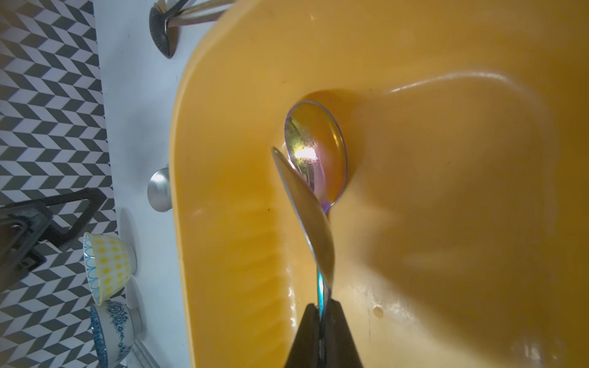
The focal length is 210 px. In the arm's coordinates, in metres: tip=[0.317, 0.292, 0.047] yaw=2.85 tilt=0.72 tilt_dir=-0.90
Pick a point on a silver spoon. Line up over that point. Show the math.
Silver spoon: pixel (158, 187)
Going straight down, the gripper lands at: (350, 277)
Offset right in the picture ≈ -0.278 m
Offset up in the picture ≈ 0.040 m
Picture right, in the arm's axes = (cos(yaw), sin(yaw)) = (cos(2.85), sin(2.85)) = (-0.958, 0.287)
Picture up, in the arm's axes = (-sin(yaw), cos(yaw)) = (-0.287, -0.958)
Move = offset right × picture right + offset up × picture up = -0.278 × (-0.958, 0.287) + 0.040 × (-0.287, -0.958) = (0.255, -0.118) m
New position = tip + move = (0.317, 0.292) + (0.255, -0.118) = (0.572, 0.174) m
Distance to move = √(0.255² + (-0.118)²) = 0.281 m
Lined up before moving (within 0.02 m)? 0.281 ≥ 0.02, so no
